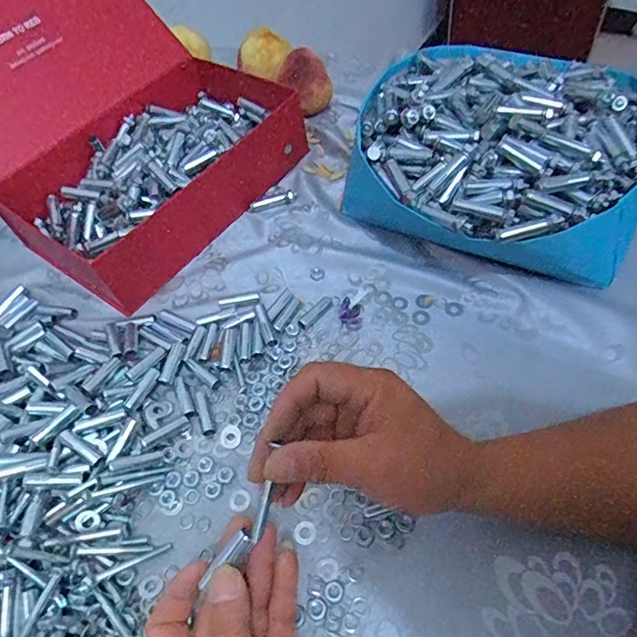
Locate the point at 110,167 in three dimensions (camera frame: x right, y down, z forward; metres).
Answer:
(-0.224, -0.162, 0.542)

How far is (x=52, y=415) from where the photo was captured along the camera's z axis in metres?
0.408

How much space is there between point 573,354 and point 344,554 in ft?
0.840

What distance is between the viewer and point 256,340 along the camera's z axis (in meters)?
0.446

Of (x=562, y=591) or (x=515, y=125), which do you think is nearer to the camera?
(x=562, y=591)

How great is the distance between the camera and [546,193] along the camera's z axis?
1.280ft

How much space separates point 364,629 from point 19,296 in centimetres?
45.5

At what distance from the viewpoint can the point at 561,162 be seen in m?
0.399

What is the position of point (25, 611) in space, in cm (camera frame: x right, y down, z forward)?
(-19.3, 19.4, 32.0)

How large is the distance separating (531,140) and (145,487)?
426 millimetres

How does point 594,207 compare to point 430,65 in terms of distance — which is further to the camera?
point 430,65

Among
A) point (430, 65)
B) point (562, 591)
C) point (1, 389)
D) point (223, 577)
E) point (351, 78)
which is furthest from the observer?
point (351, 78)

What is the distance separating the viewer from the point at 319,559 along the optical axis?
340mm

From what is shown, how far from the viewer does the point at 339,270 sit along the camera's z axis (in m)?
0.495

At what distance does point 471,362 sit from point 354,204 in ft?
0.709

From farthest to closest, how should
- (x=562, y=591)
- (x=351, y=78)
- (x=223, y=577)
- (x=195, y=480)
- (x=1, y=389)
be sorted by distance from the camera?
(x=351, y=78) > (x=1, y=389) > (x=195, y=480) > (x=562, y=591) > (x=223, y=577)

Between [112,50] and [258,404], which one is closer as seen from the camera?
[258,404]

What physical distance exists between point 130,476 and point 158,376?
89 millimetres

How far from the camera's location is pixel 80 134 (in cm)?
56.7

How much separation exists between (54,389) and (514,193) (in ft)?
1.377

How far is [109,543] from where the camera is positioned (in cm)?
35.6

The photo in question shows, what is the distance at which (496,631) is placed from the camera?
302mm

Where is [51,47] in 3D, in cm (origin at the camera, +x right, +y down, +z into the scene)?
(-28.8, -29.3, 55.1)
